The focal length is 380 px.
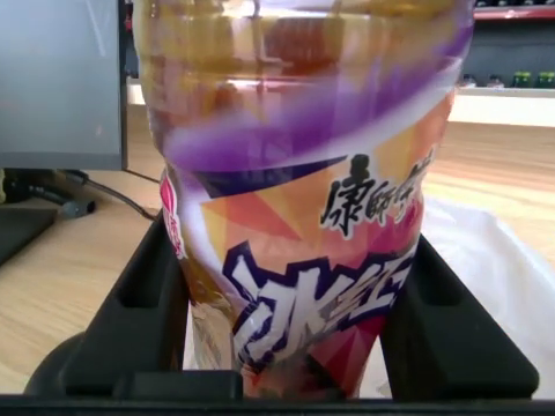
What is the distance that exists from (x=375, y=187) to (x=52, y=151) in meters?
0.364

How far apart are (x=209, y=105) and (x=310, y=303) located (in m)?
0.044

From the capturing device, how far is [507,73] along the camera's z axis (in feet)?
5.200

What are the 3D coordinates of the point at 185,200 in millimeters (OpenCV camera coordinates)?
(-18, -2, 74)

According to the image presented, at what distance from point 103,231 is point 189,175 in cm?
43.7

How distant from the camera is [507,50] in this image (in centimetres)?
154.1

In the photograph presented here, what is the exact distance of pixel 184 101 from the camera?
0.064 meters

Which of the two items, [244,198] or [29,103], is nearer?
[244,198]

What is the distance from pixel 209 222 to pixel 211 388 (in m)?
0.029

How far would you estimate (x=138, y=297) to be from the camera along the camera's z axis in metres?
0.083

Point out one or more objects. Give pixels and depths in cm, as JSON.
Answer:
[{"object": "label", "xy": [345, 288], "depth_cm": 7.9}]

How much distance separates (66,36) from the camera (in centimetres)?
33.3

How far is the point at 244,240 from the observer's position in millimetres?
71

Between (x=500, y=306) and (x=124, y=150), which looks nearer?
(x=500, y=306)

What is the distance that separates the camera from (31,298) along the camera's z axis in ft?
1.070

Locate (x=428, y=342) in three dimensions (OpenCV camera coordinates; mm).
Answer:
(28, 26, 74)

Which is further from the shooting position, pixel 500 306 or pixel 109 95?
pixel 109 95

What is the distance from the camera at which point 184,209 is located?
0.075 metres
